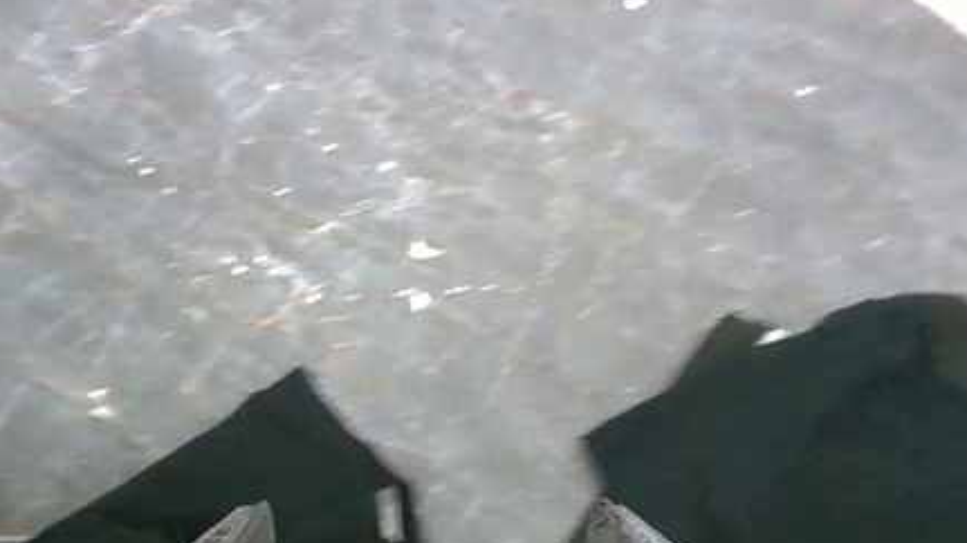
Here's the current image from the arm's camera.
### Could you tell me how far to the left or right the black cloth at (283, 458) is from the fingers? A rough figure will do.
left by 5 centimetres

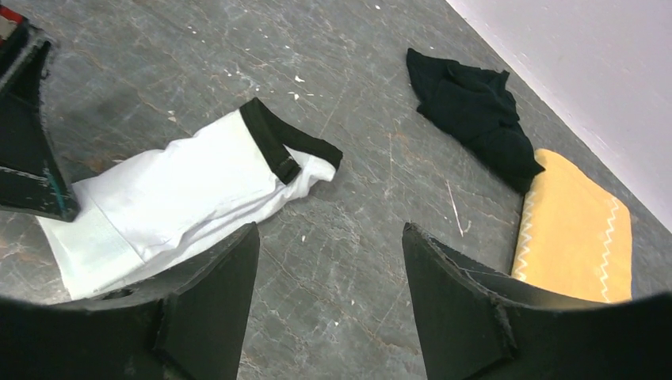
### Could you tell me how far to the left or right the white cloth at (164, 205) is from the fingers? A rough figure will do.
left by 13 centimetres

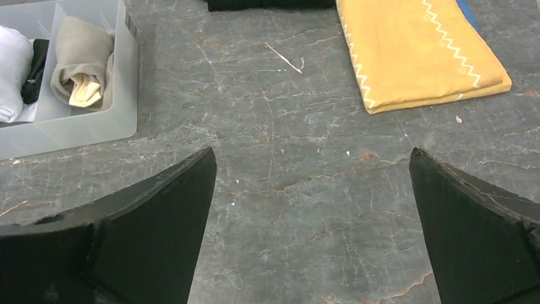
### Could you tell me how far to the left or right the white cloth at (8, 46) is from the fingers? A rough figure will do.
left by 33 centimetres

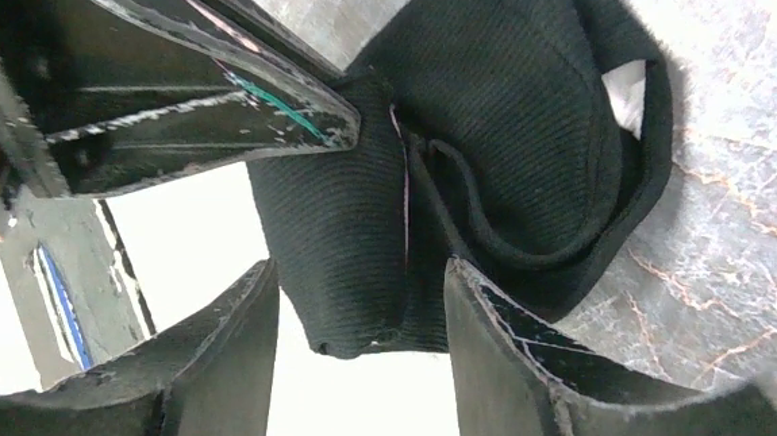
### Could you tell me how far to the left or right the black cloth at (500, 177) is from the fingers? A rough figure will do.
right by 4 centimetres

